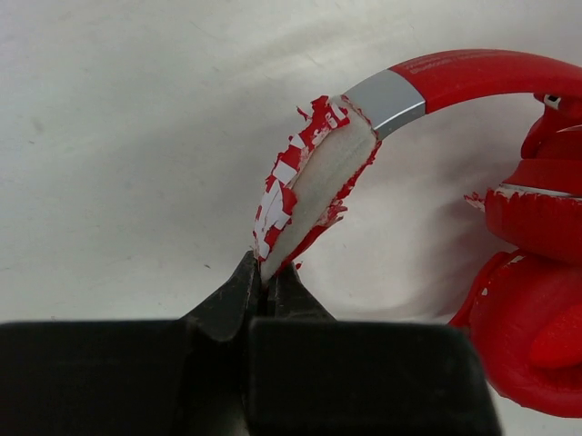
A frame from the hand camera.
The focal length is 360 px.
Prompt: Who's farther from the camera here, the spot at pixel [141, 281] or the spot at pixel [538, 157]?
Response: Between the spot at pixel [538, 157] and the spot at pixel [141, 281], the one that lies farther from the camera is the spot at pixel [141, 281].

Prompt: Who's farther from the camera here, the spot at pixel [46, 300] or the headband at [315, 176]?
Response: Between the headband at [315, 176] and the spot at pixel [46, 300], the one that lies farther from the camera is the spot at pixel [46, 300].

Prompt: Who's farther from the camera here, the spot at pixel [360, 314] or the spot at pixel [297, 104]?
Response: Between the spot at pixel [297, 104] and the spot at pixel [360, 314], the one that lies farther from the camera is the spot at pixel [360, 314].

